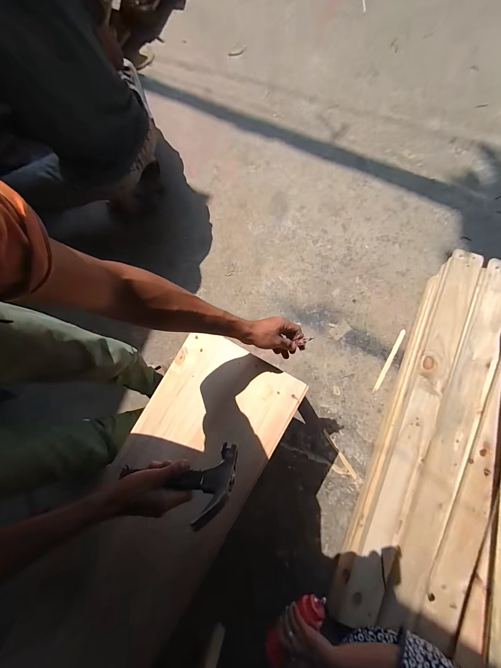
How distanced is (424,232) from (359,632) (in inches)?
54.54

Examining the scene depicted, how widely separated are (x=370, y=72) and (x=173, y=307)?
1.657m

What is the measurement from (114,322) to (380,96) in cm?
159.3

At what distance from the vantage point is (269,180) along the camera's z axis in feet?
4.129

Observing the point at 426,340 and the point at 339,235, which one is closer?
the point at 426,340

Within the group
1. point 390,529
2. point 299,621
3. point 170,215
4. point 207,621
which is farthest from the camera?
point 170,215

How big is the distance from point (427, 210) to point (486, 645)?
57.43 inches

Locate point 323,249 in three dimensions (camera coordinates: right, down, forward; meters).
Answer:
(0.309, -0.351, 1.162)

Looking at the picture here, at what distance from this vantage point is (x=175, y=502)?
1.398 feet

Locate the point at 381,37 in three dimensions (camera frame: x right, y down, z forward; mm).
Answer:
(644, -1444, 1374)

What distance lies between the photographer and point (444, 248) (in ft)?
3.717

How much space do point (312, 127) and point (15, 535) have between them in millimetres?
1665

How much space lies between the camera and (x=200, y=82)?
1447 millimetres

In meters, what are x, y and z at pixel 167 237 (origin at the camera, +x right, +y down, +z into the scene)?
(-0.353, -0.414, 1.240)

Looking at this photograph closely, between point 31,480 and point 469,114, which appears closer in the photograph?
point 31,480

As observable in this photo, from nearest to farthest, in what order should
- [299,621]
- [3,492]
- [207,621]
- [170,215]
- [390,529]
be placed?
[3,492] → [299,621] → [390,529] → [207,621] → [170,215]

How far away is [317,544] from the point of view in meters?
0.940

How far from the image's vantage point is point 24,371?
54.0 centimetres

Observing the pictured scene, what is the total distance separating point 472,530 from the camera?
804 mm

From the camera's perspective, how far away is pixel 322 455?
0.998 meters

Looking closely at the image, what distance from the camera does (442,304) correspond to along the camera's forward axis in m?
0.903

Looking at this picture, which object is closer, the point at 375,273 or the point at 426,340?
the point at 426,340

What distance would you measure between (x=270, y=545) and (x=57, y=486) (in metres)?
0.771
